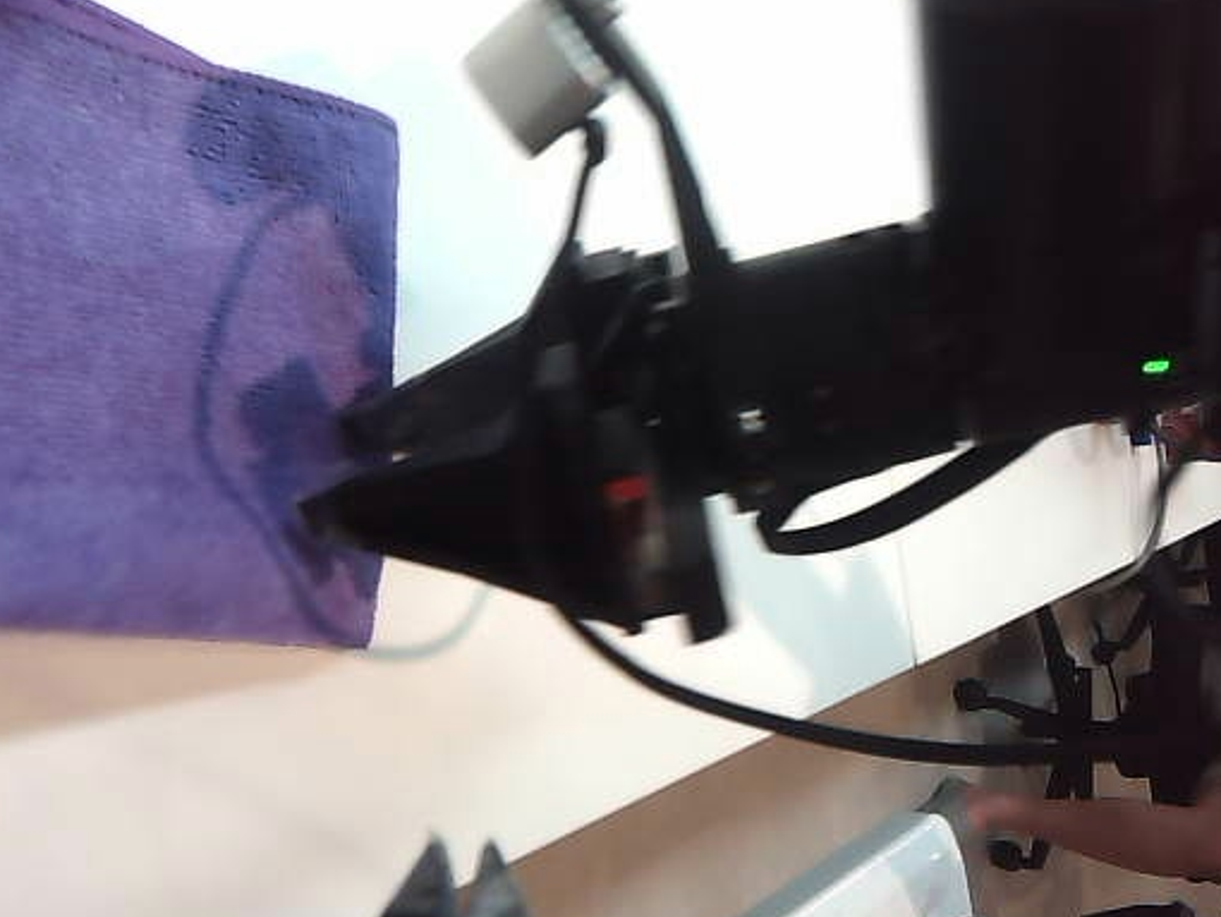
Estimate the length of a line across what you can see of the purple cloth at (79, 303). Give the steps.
True span ≈ 14.8 cm
Edge pixels: (60, 625), (97, 6)
Apparent span = √((97 − 60)² + (625 − 6)²) = 620 px
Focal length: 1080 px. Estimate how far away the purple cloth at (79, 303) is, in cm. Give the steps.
Distance = focal length × true span / apparent span = 1080 × 14.8 / 620 = 25.8 cm
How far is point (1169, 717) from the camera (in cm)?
239.7
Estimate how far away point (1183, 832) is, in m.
2.093
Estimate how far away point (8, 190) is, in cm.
24.1
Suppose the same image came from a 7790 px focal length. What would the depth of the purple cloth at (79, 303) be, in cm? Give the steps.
Distance = focal length × true span / apparent span = 7790 × 14.8 / 620 = 186.0 cm
